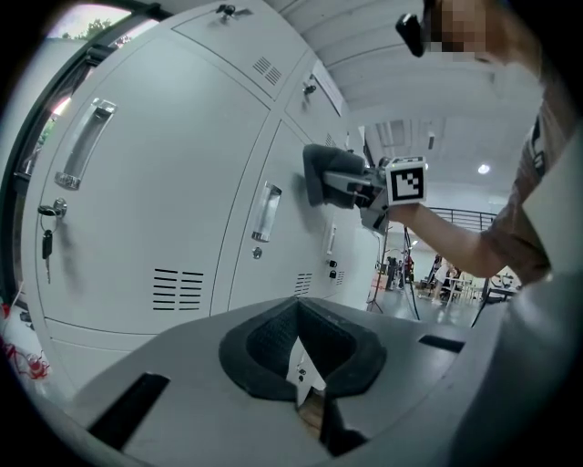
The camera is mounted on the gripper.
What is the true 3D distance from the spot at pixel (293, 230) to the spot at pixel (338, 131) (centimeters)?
43.6 cm.
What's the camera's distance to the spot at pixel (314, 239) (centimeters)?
38.1 cm.
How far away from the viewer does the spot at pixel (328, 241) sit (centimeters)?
44.3 cm.
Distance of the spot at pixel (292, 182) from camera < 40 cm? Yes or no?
Yes.
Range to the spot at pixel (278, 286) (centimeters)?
29.3 cm.
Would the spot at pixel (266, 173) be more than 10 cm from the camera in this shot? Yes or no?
Yes.
